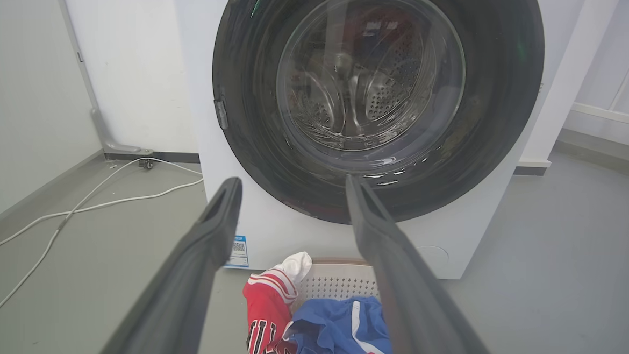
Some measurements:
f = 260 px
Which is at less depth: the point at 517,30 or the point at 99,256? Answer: That's the point at 517,30.
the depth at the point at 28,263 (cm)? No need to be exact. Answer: The depth is 68 cm.
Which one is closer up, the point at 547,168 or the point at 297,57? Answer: The point at 297,57 is closer.
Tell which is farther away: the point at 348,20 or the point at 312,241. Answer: The point at 312,241 is the farther one.
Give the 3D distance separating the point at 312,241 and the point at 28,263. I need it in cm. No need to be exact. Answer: Around 81 cm.
